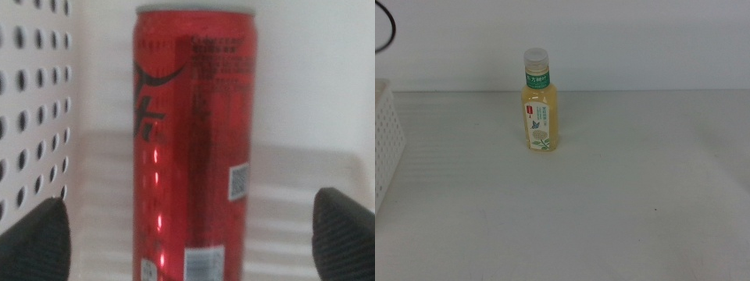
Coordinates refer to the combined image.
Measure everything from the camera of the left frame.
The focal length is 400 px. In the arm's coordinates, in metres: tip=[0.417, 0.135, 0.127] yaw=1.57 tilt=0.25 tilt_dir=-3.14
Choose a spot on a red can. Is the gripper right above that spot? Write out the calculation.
Red can: at (194, 140)
Going straight down, the gripper lands at: (191, 180)
Gap right in the image ≈ 0.002 m
Gap up in the image ≈ 0.018 m
Image right, in the arm's axes = (cos(yaw), sin(yaw)) = (cos(1.57), sin(1.57)) = (0.001, 1.000)
Image up, in the arm's axes = (-sin(yaw), cos(yaw)) = (-1.000, 0.001)
Move = gap right × image right + gap up × image up = 0.002 × (0.001, 1.000) + 0.018 × (-1.000, 0.001) = (-0.018, 0.002) m
Target = tip + move = (0.417, 0.135) + (-0.018, 0.002) = (0.399, 0.137) m
Length of the move = √((-0.018)² + 0.002²) = 0.018 m
Lined up (within 0.02 m)? 0.018 < 0.02, so yes
